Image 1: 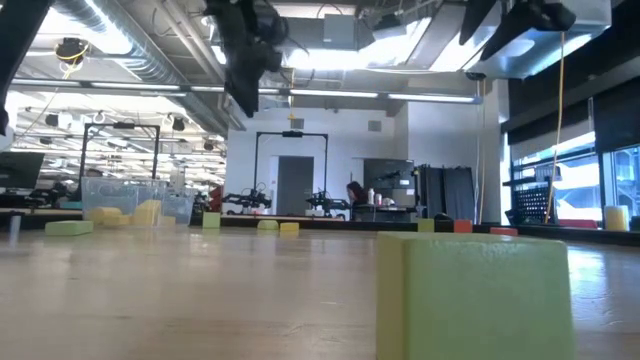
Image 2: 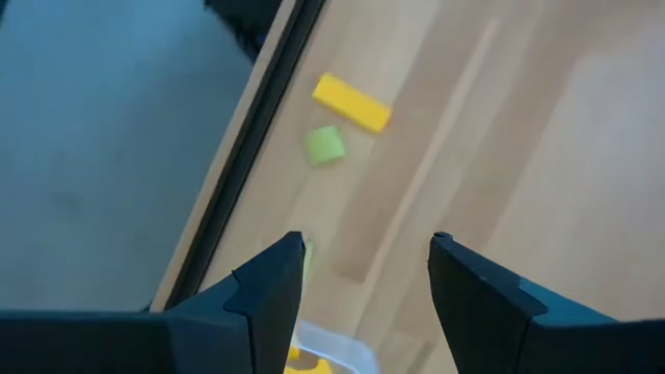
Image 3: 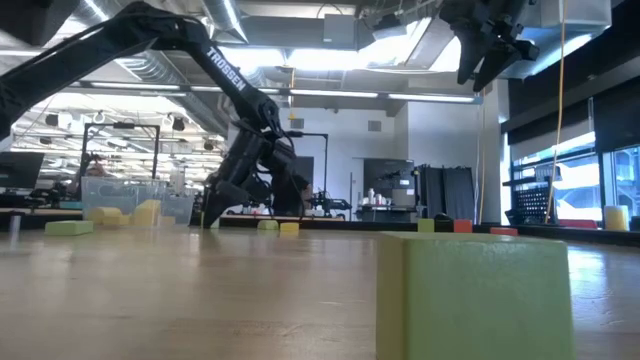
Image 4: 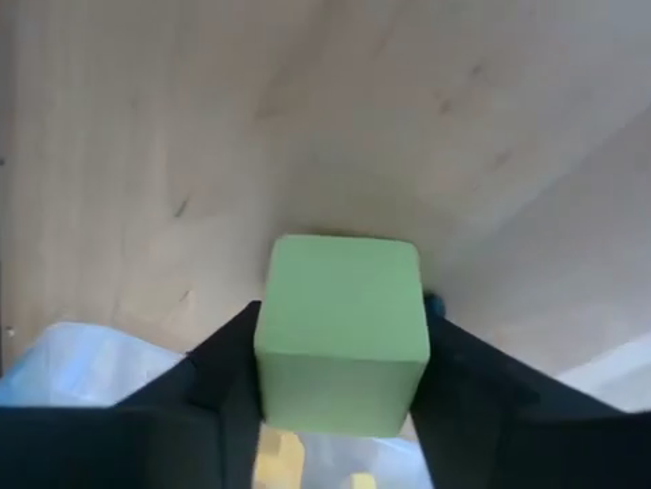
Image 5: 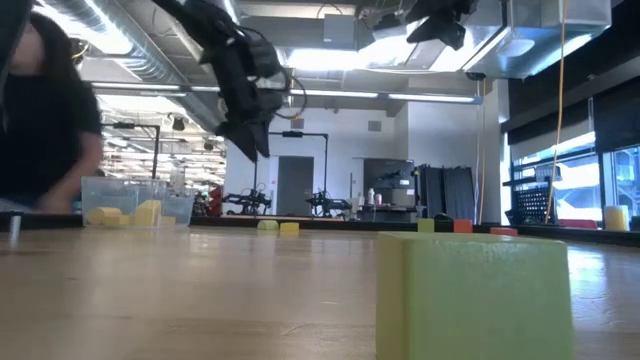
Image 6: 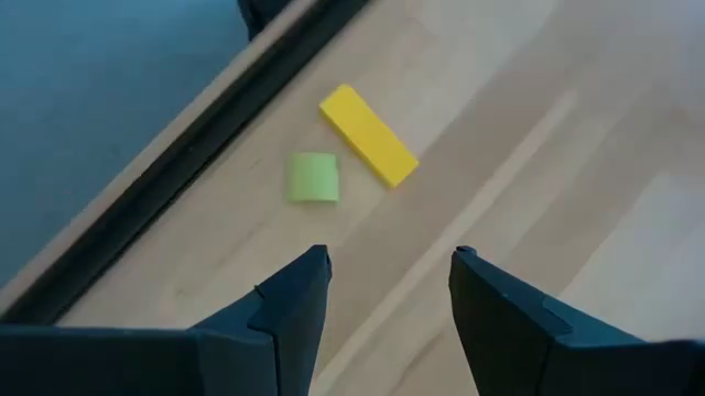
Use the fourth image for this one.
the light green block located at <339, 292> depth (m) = 0.085
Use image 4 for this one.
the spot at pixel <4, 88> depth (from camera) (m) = 0.078
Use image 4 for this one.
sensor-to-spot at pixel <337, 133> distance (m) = 0.077
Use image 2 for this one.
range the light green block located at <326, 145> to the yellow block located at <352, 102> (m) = 0.047
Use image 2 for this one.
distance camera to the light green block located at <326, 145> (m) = 0.319
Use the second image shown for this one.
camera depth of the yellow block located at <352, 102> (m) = 0.313
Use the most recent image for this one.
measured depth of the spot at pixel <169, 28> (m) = 1.020
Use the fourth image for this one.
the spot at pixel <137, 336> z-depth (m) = 0.133
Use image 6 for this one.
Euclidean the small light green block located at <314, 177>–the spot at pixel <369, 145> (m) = 0.042
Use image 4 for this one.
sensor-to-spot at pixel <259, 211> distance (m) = 0.092
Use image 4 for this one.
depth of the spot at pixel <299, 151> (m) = 0.080
